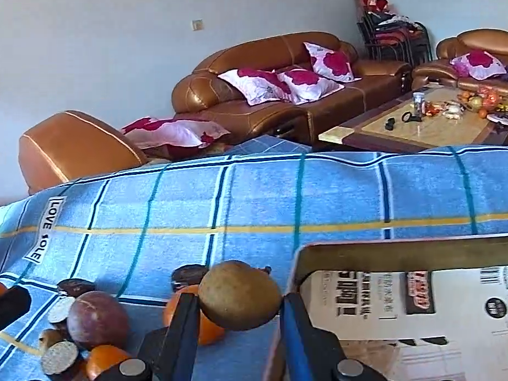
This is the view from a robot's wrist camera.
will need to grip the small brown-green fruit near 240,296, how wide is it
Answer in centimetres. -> 2.9
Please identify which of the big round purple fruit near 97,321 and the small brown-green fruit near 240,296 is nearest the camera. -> small brown-green fruit
